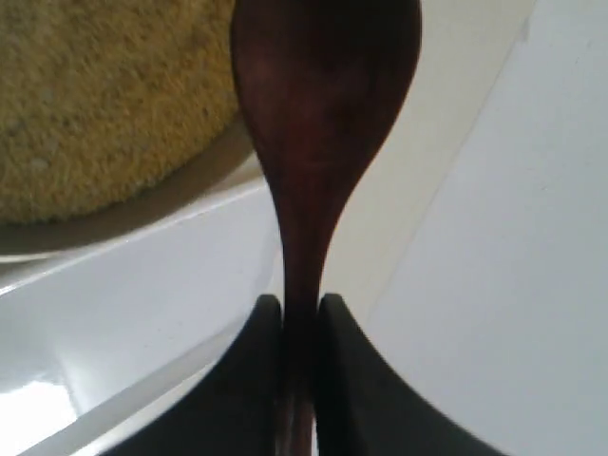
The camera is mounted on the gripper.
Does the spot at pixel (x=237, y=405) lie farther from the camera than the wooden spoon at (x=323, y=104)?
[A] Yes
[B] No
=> [B]
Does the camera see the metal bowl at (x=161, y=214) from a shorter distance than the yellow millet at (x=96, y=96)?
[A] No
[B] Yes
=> [A]
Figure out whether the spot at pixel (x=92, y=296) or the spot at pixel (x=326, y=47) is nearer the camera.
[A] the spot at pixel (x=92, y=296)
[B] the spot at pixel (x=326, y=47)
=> [B]
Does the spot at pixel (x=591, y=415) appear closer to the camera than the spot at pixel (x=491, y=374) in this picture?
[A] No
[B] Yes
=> [B]
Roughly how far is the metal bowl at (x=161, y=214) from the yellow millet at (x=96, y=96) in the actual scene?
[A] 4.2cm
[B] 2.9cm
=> [A]
